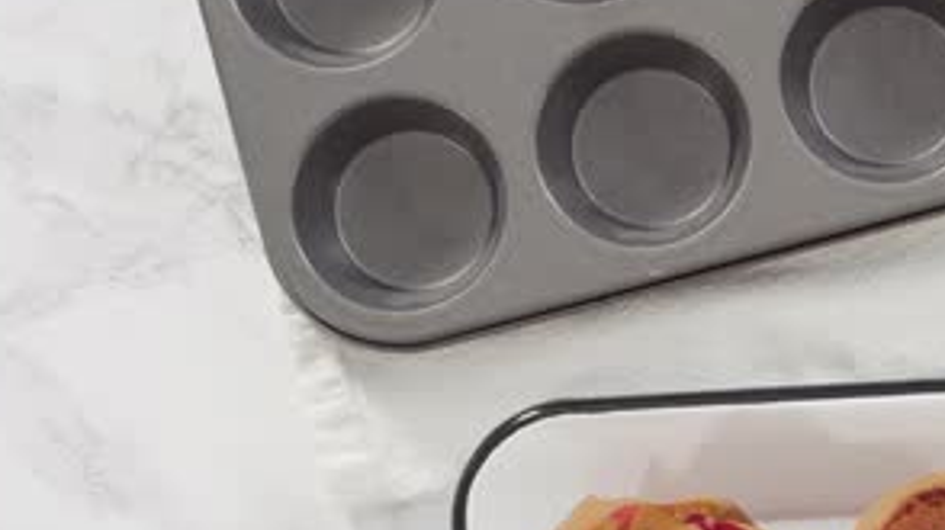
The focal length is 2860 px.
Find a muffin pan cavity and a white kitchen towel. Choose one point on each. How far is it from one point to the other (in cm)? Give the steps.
Muffin pan cavity: pixel (400, 203), depth ≈ 97.2 cm
White kitchen towel: pixel (830, 303), depth ≈ 98.1 cm
Difference across the image ≈ 15.0 cm
Depth difference = 98.1 - 97.2 = 0.9 cm
Distance = √(difference across the image² + depth difference²) = √(15.0² + 0.9²) = 15.0 cm
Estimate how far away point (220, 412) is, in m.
1.003
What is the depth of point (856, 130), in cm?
98.0
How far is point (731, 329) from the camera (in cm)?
98.1
